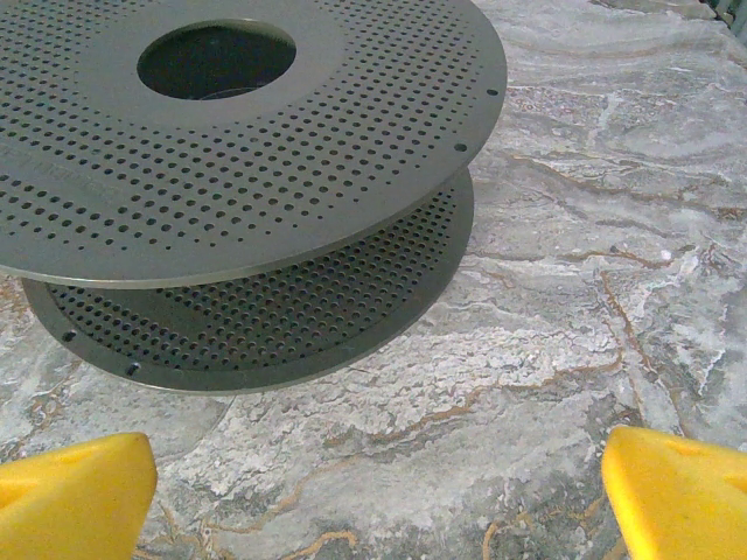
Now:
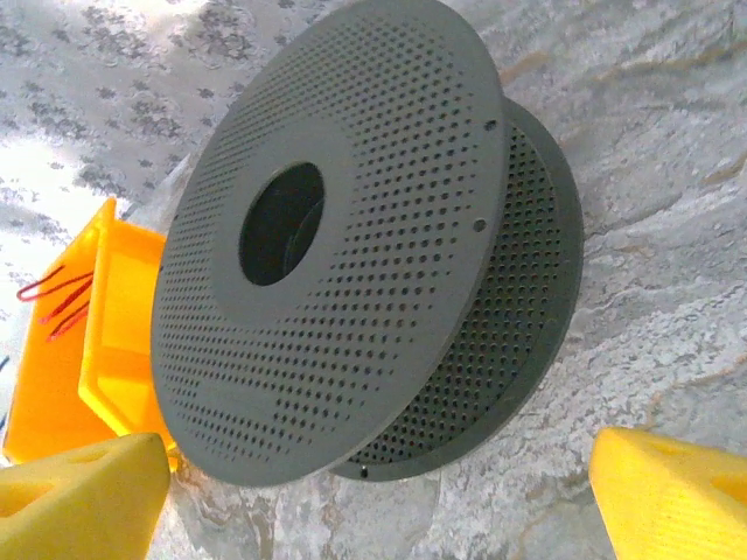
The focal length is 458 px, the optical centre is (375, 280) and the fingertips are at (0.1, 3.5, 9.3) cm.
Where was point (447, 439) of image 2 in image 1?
[262, 364]
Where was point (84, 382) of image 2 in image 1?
out of view
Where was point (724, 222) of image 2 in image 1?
[565, 287]
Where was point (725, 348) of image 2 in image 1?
[539, 369]
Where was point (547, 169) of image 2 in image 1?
[456, 192]
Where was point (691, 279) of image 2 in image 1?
[532, 314]
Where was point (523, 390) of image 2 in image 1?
[365, 346]
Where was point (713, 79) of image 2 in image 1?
[585, 200]
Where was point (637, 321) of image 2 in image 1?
[484, 328]
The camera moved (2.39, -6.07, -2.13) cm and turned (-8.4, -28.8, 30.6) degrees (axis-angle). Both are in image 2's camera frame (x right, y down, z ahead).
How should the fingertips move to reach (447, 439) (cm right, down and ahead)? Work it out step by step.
Match in image 1: (262, 364)
Lens distortion: small
Without the rotation = (262, 364) rotated by (8.4, 28.8, -30.6) degrees = (528, 283)
Disparity in y = 283 - 439 = -156 px
Pixels from centre = 283 - 280 = 3 px
Depth = (focal length * move down - pixels from centre * move ahead) / disparity = (458 * (-6.07) - 3 * (-2.13)) / (-156) = (-2780.06 - (-6.39)) / (-156) = -2773.67 / (-156) = 17.8 cm
Right of the camera = (x - centre x) * depth / focal length = (447 - 375) * 17.8 / 458 = 2.8 cm
Down from the camera = (y - centre y) * depth / focal length = (439 - 280) * 17.8 / 458 = 6.2 cm
Offset = (right, down, depth) - fingertips = (2.8, 6.2, 17.8) - (0.1, 3.5, 9.3) = (2.7, 2.7, 8.5) cm
Between the fingers? no
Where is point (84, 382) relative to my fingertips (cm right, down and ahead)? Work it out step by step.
Match in image 1: out of view, so can't triangulate
Depth by eye: about 24.1 cm
Right of the camera: about -15.5 cm
Down from the camera: about 5.4 cm
Offset = (right, down, depth) - fingertips = (-15.5, 5.4, 24.1) - (0.1, 3.5, 9.3) = (-15.6, 1.9, 14.8) cm
Between the fingers? no
